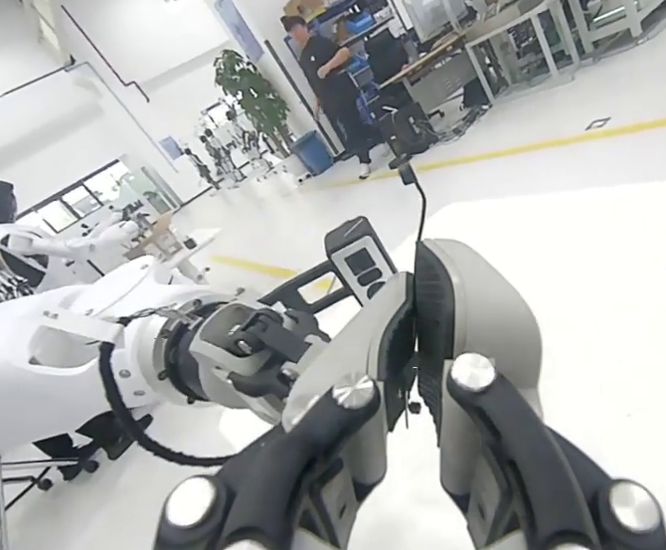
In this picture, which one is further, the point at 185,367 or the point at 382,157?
the point at 382,157

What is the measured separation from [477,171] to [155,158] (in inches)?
213.12

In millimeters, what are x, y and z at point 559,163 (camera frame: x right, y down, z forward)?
(1275, -626, 2276)

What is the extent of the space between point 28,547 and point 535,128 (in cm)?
358.7

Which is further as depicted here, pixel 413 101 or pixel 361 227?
pixel 413 101

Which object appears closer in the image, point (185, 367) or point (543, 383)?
point (185, 367)

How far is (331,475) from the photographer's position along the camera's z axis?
0.077m

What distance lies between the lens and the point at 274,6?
4.631m

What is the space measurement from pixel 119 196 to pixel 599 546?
720.5 centimetres

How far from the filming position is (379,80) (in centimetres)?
423.4

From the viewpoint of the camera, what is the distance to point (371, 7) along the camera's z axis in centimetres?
440.3

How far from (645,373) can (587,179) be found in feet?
6.501

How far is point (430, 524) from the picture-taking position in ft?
1.175

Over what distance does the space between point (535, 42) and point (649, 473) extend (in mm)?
4284

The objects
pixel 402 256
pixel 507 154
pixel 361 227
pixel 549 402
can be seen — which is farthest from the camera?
pixel 507 154

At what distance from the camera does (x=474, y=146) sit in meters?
3.266

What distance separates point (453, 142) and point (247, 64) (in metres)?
2.851

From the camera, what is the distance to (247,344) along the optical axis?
0.226 metres

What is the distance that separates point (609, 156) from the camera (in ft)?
6.574

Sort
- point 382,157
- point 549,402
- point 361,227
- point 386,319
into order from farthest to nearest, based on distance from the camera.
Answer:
point 382,157
point 549,402
point 361,227
point 386,319

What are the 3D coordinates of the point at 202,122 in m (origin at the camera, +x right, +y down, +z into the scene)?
(-1.743, -2.141, 6.604)

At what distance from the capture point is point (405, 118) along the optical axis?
155.03 inches

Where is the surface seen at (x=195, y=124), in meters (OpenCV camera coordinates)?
(-1.882, -2.163, 6.780)
